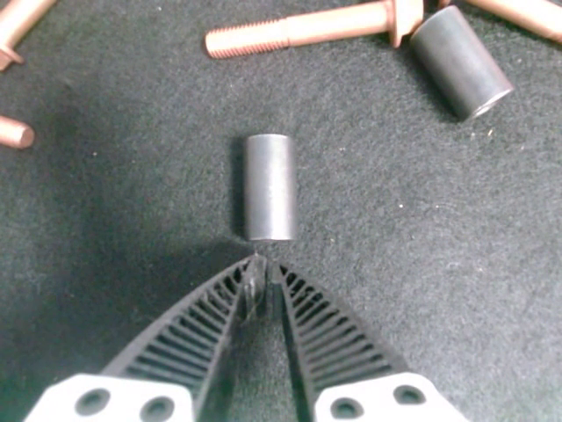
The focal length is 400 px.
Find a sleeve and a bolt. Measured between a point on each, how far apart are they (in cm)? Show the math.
Sleeve: pixel (270, 186), depth ≈ 13.3 cm
Bolt: pixel (307, 30), depth ≈ 14.5 cm
Offset across the image ≈ 5.9 cm
Depth offset = 14.5 − 13.3 = 1.2 cm
Distance = √(offset across the image² + depth offset²) = √(5.9² + 1.2²) = 6.0 cm
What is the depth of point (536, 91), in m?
0.146
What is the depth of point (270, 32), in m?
0.146
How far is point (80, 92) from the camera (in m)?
0.157
